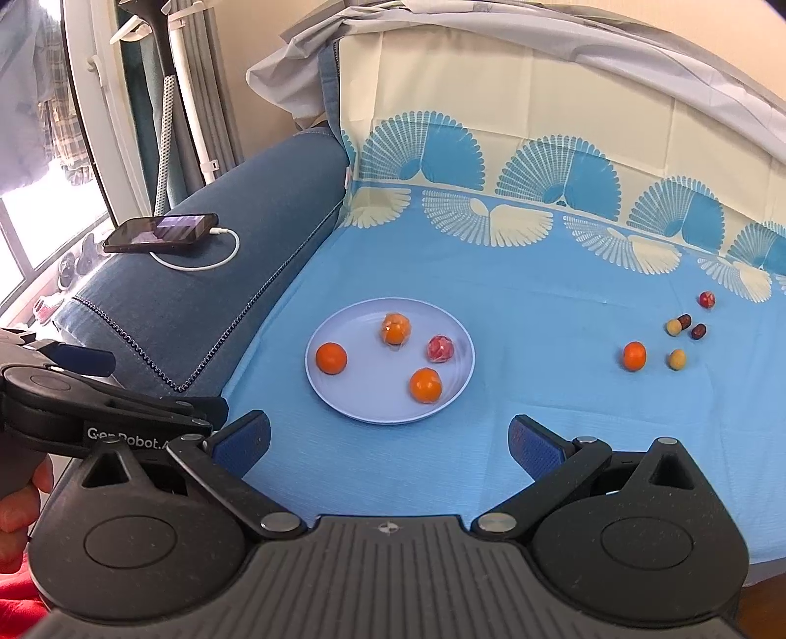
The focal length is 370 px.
Prompt: To nest the phone onto the small red fruit at (706, 299), which horizontal direction must the phone move as the camera sees it: right or left?
Response: right

Prompt: Compared with the right side of the image, does the left side show more or less of the phone?
Response: more

